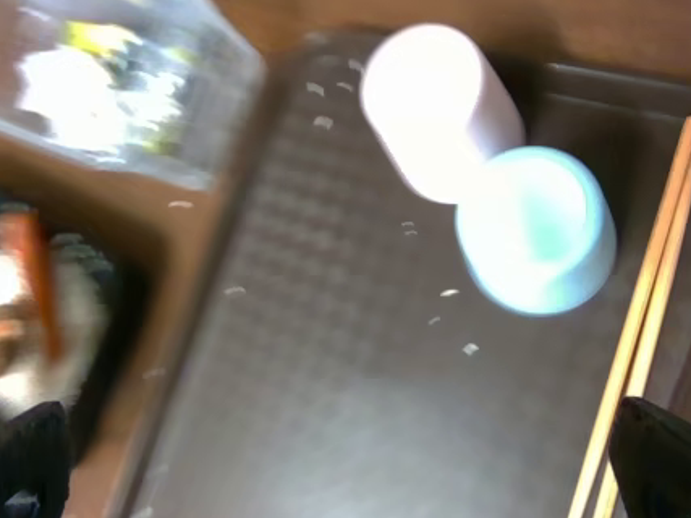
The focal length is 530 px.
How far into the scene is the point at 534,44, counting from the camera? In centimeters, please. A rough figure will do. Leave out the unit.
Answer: 30
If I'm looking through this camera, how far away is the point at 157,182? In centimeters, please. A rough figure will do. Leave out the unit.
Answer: 40
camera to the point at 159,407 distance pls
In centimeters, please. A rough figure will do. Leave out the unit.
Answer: 37
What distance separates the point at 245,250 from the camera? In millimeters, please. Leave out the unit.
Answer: 359
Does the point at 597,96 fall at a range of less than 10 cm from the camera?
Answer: no
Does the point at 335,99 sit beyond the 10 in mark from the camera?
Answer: yes
